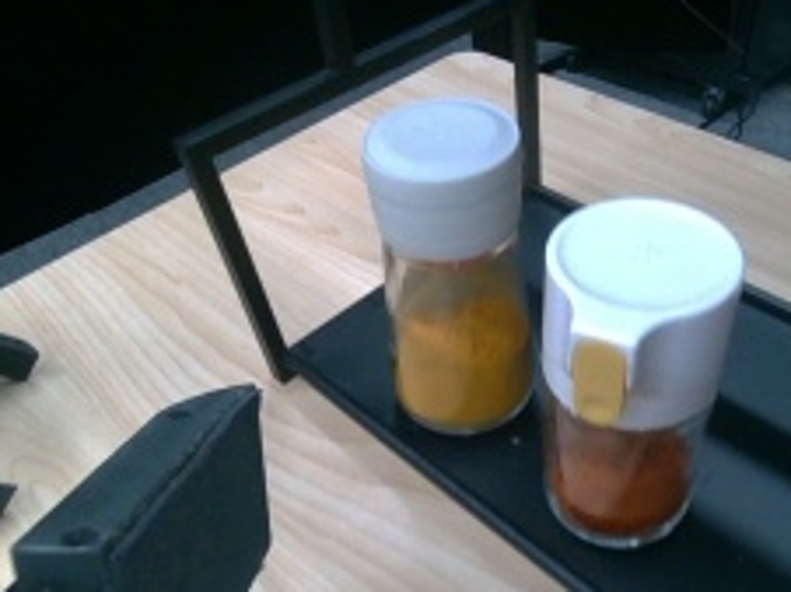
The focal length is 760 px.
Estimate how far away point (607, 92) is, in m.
1.838
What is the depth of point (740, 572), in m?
0.295
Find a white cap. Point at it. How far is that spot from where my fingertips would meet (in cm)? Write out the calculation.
Where the fingertips would meet: pixel (541, 429), depth ≈ 11.2 cm
White cap: pixel (442, 173), depth ≈ 25.2 cm
Forward = object depth - fingertip depth = 25.2 - 11.2 = 14.0 cm
Right of the fingertips ≈ -2.1 cm
Down from the fingertips ≈ -7.5 cm
Distance = sqrt(forward^2 + right^2 + down^2) = sqrt(14.0^2 + (-2.1)^2 + (-7.5)^2) = 16.0 cm
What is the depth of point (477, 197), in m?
0.259
